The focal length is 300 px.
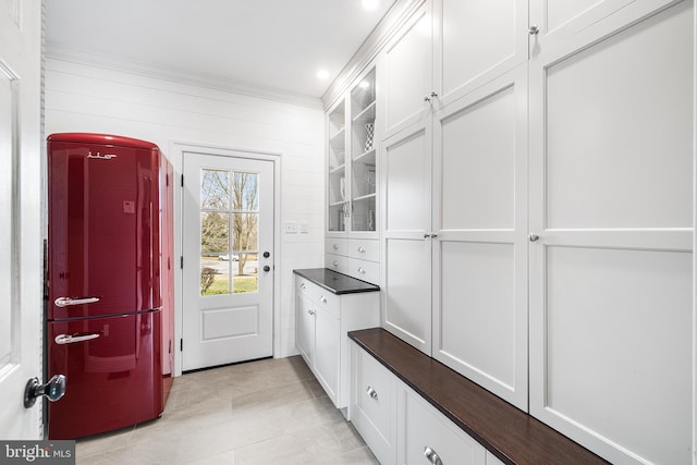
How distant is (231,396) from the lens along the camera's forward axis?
2352mm

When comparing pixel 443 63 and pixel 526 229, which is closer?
pixel 526 229

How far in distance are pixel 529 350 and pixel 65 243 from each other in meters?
2.47

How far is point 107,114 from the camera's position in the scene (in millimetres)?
2490

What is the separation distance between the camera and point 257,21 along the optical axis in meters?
2.11

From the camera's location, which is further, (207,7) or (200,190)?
(200,190)

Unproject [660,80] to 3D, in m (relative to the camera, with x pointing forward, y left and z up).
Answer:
(0.79, -0.82, 0.40)

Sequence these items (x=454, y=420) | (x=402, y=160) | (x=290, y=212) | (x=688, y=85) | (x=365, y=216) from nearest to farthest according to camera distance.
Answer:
(x=688, y=85)
(x=454, y=420)
(x=402, y=160)
(x=365, y=216)
(x=290, y=212)

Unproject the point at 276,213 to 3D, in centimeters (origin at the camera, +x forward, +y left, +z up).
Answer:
(308, 74, 19)

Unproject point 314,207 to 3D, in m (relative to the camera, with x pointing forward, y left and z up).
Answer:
(3.24, 0.37, 0.27)

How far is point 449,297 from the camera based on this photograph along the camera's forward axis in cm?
150

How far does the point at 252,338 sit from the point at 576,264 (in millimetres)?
2794

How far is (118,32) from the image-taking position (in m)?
2.20

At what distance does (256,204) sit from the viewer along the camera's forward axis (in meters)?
3.02

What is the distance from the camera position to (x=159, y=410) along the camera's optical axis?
6.81 feet

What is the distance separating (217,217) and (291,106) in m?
1.38

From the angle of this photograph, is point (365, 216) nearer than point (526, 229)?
No

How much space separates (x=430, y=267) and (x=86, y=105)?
2.95 metres

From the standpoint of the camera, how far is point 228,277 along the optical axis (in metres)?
2.89

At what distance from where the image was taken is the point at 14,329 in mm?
666

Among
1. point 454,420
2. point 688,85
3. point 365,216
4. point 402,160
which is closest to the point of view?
point 688,85

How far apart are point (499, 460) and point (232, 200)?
8.98 feet

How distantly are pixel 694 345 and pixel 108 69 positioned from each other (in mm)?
3622
